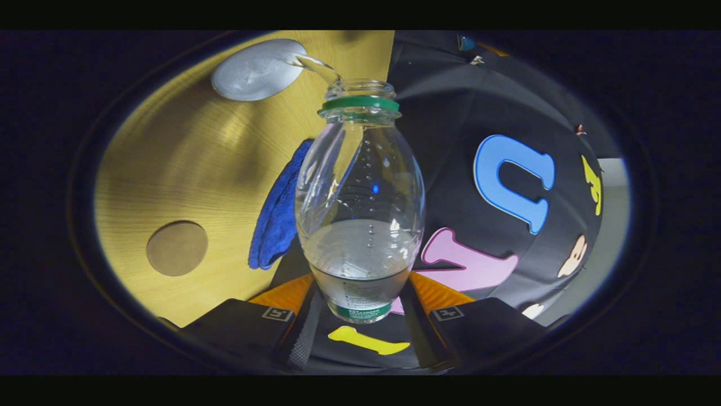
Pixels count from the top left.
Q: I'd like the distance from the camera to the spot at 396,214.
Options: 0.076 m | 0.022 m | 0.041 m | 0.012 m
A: 0.076 m
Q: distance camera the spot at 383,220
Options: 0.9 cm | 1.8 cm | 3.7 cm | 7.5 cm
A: 7.5 cm
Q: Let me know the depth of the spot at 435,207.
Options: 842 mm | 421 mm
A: 421 mm
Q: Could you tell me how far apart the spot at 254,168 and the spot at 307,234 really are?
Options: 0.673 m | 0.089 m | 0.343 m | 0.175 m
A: 0.175 m
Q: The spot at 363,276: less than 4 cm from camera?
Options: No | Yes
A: No
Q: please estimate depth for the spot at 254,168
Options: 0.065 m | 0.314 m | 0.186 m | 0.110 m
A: 0.186 m
